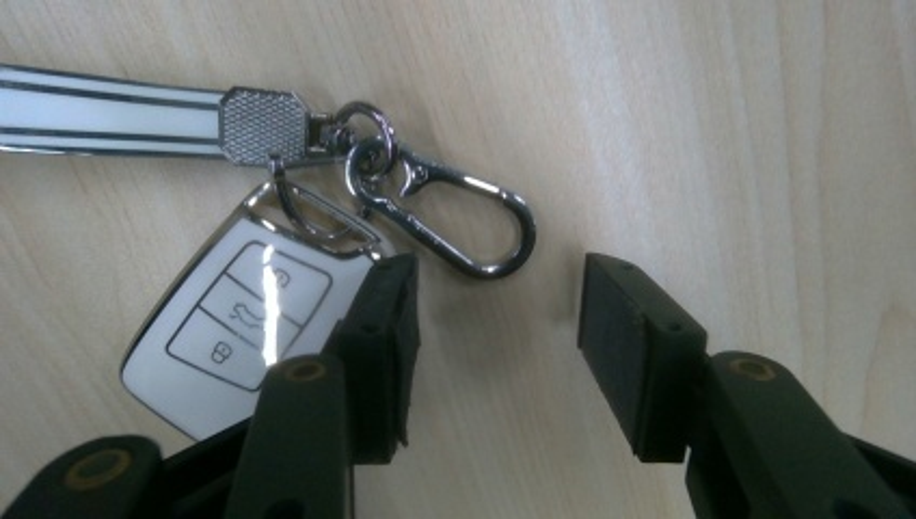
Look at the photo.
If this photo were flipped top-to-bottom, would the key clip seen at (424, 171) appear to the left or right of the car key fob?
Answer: right
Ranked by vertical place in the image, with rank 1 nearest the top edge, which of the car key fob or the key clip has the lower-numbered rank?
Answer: the key clip
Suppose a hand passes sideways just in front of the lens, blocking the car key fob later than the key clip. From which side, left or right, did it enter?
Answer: right
